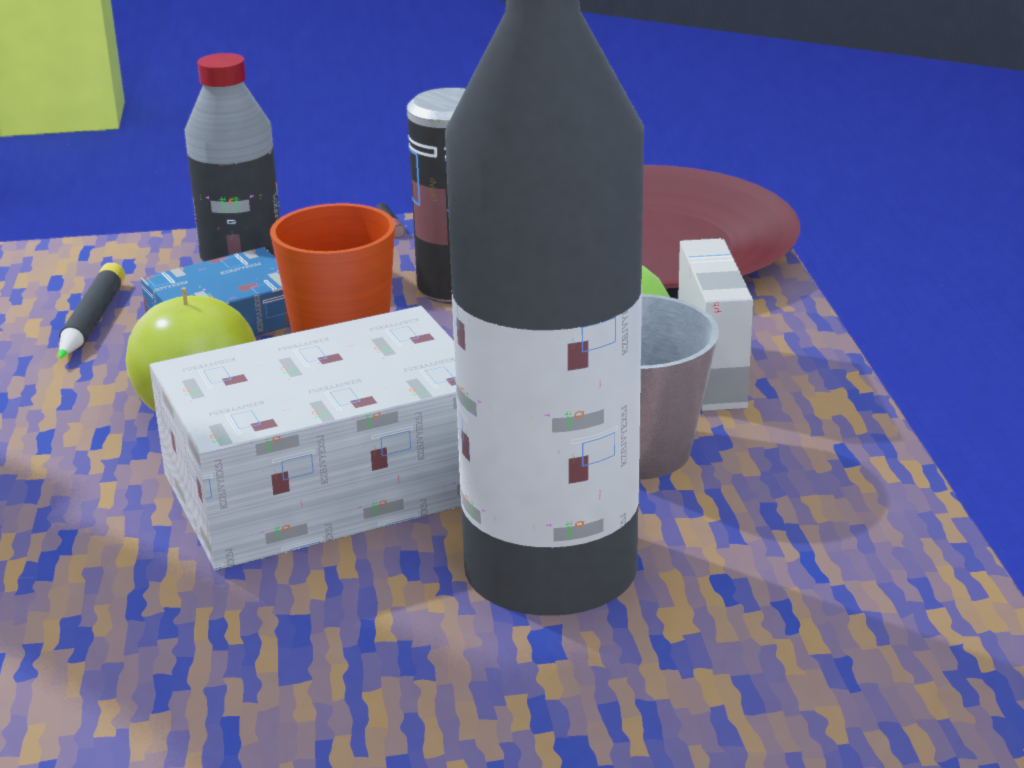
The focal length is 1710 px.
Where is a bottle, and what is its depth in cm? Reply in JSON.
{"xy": [230, 162], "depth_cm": 111.8}
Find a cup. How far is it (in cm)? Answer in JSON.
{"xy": [334, 274], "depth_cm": 97.4}
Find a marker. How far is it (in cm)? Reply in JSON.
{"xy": [90, 308], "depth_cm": 110.3}
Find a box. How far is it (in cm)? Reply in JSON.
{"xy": [311, 434], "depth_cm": 85.5}
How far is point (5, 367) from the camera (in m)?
1.07
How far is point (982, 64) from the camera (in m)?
4.35
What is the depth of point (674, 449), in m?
0.93
